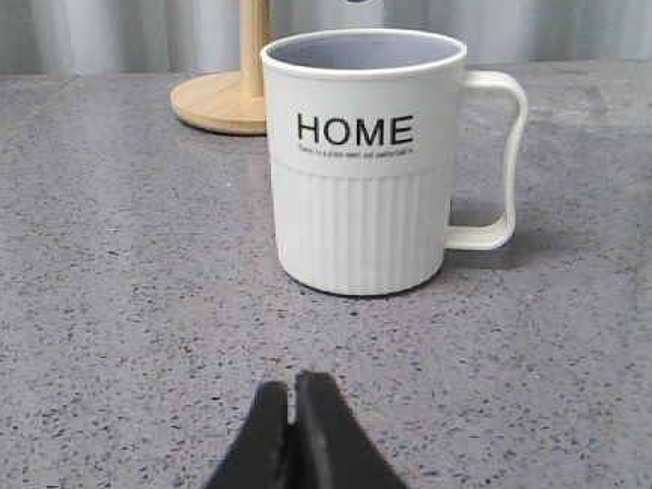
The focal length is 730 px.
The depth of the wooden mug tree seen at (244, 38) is 0.524 meters.
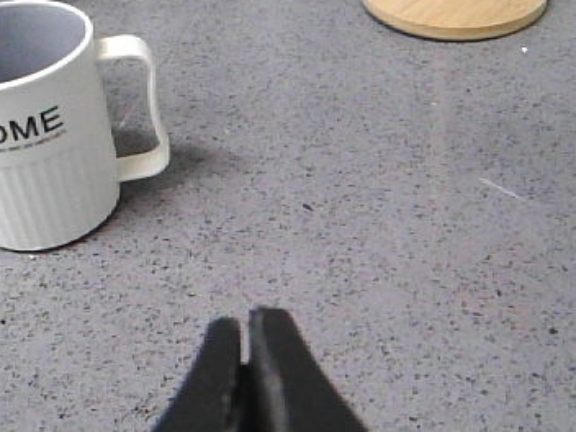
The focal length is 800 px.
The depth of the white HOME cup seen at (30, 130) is 0.334 meters.
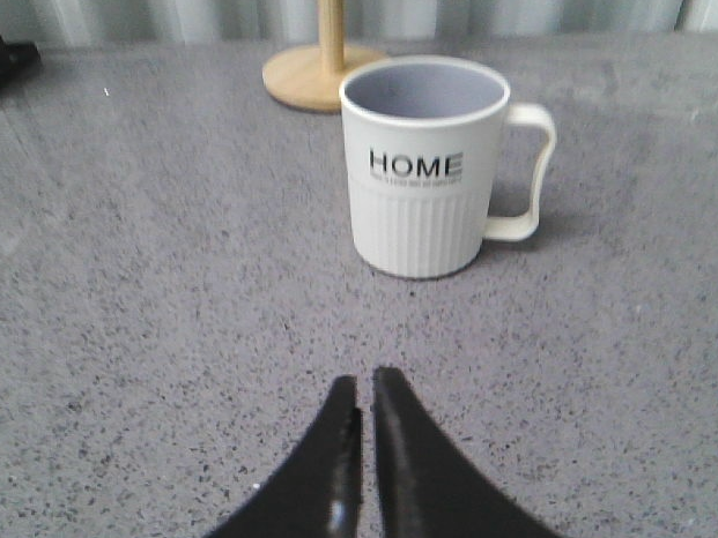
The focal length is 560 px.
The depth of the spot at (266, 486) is 0.076 meters.
